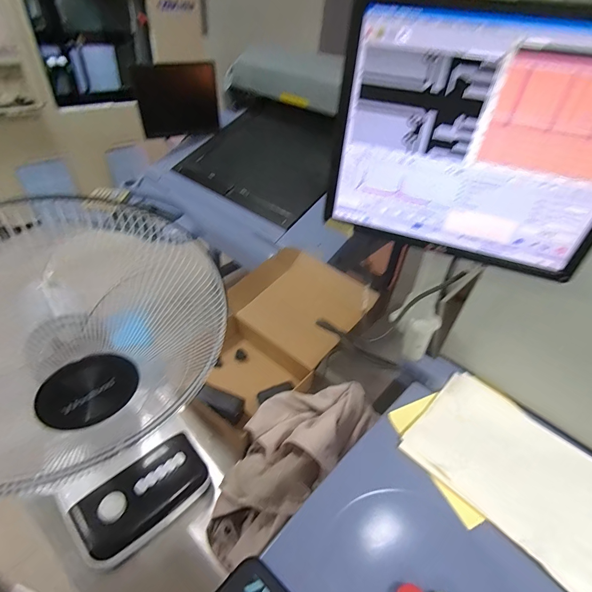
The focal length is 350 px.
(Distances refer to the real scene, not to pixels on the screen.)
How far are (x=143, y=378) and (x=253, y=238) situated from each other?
145.3 centimetres

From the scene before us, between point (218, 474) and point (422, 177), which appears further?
point (218, 474)

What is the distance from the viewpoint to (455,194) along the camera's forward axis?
49.2 centimetres

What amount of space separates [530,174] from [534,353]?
1.227ft

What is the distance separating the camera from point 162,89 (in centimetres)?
156.0

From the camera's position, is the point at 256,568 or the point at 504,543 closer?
the point at 256,568

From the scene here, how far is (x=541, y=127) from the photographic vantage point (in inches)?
16.32

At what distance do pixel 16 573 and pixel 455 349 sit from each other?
1460mm

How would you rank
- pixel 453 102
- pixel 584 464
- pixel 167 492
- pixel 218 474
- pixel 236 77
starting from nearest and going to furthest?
pixel 453 102
pixel 584 464
pixel 167 492
pixel 218 474
pixel 236 77

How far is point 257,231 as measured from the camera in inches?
78.57

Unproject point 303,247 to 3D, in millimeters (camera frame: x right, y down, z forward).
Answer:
(28, -174, 1265)

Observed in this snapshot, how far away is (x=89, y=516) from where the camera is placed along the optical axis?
679 mm

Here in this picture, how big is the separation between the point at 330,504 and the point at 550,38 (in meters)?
0.64

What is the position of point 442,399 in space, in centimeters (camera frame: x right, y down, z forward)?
(27.7, 19.6, 66.3)

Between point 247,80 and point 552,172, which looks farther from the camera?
point 247,80

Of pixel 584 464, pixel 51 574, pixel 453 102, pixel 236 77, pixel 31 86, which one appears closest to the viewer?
pixel 453 102

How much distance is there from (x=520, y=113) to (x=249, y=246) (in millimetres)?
1733

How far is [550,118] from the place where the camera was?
40.7 cm

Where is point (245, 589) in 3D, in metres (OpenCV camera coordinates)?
(-0.062, 0.363, 0.434)

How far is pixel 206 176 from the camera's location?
173.5 cm

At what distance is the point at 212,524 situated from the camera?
697 millimetres

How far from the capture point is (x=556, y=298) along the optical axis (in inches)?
24.80

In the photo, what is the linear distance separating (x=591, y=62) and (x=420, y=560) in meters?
0.64
